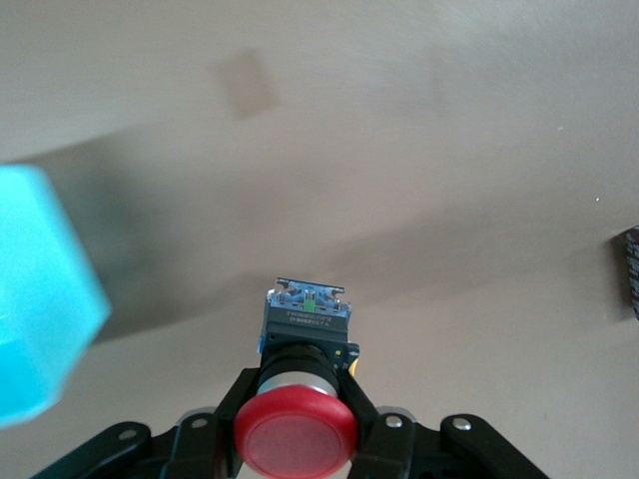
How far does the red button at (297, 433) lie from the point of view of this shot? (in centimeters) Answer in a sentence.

The red button at (297, 433) sits 11.3 cm from the camera.

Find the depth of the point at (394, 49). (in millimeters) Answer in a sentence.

Seen from the camera, the point at (394, 49) lies at a depth of 193 mm.

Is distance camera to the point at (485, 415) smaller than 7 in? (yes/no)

no

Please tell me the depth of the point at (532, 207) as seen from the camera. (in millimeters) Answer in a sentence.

From where the picture was taken, the point at (532, 207) is about 224 mm away.

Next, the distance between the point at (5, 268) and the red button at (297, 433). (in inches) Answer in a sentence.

A string stretched from the point at (5, 268) to the red button at (297, 433) would measure 5.5 in.

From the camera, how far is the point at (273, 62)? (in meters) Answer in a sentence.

Seen from the camera, the point at (273, 62) lies at a depth of 0.191 m.

